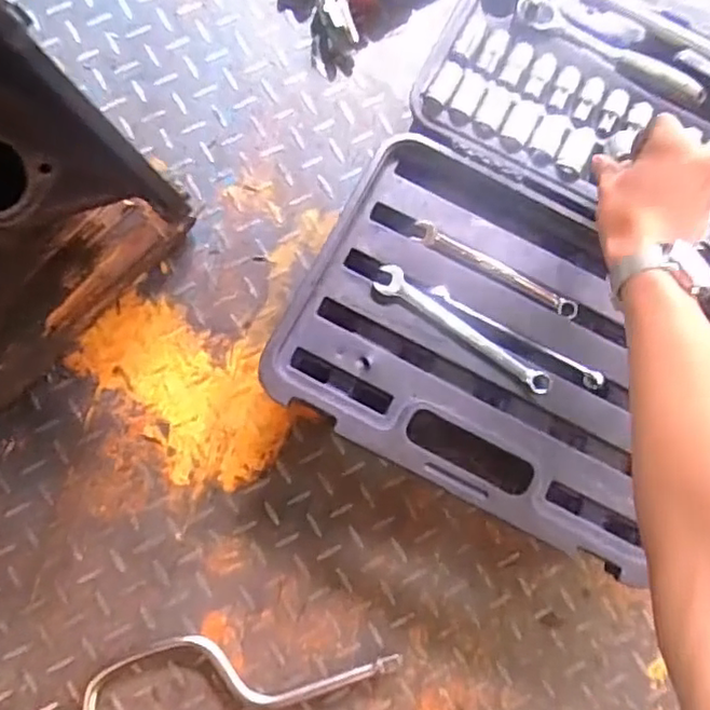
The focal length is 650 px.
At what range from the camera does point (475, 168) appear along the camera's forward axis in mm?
596

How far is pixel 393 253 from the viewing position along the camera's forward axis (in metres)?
0.586

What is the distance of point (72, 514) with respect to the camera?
59.0cm

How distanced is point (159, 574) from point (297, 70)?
0.498 meters

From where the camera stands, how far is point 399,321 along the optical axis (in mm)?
574

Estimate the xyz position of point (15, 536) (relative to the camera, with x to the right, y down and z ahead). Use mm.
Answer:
(-306, 164, 585)

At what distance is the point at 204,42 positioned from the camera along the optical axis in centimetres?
64.7

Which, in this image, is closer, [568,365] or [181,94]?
[568,365]

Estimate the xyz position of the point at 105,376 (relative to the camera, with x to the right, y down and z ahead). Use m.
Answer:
(-0.232, 0.020, 0.604)

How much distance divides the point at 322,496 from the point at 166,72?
0.440 meters

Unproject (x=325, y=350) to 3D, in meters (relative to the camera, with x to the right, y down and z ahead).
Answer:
(-0.026, -0.004, 0.562)

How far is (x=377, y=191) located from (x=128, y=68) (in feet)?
0.917

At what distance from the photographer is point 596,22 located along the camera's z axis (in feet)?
2.013

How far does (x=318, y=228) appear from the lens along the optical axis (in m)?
0.624

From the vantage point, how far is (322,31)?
0.646 m

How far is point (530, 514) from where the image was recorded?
531mm

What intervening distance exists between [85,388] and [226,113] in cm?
29.7

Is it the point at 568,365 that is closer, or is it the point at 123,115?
the point at 568,365

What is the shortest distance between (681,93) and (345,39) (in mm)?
322

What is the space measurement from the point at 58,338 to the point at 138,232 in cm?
11.5
